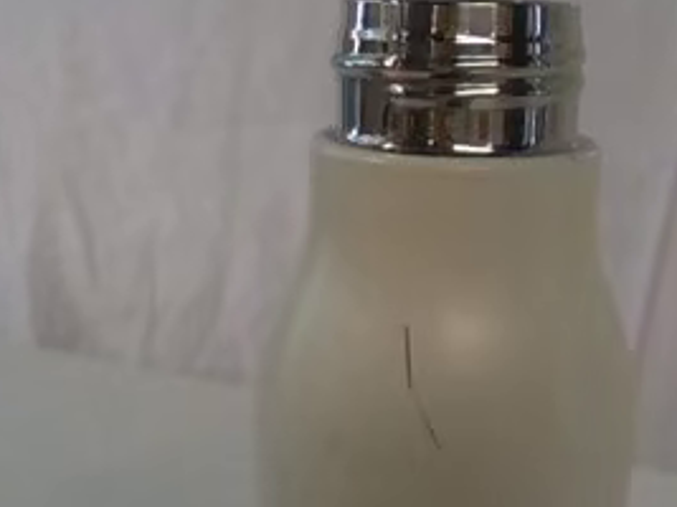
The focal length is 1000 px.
(1) Any idea how far the surface at [675, 21] is from the surface at [135, 160]?
(A) 63 centimetres (B) 35 centimetres (C) 11 centimetres (D) 20 centimetres
Solution: (B) 35 centimetres
(2) please estimate depth for the surface at [675, 21]
(A) 49 centimetres (B) 88 centimetres
Solution: (A) 49 centimetres
(3) Check: the surface at [186, 198] nearer than 110 centimetres to camera?
(A) Yes (B) No
Solution: (A) Yes
(4) How distant is the surface at [178, 305] from the surface at [115, 280]?
(A) 2 centimetres (B) 5 centimetres (C) 1 centimetre (D) 3 centimetres
Solution: (B) 5 centimetres
(5) Where along the depth axis is the surface at [34, 272], counting from the camera?
(A) 39 centimetres (B) 74 centimetres (C) 21 centimetres
Solution: (B) 74 centimetres
(6) Guess how far the surface at [135, 160] is from the lens.
(A) 67 centimetres (B) 135 centimetres (C) 95 centimetres (D) 191 centimetres
Solution: (A) 67 centimetres
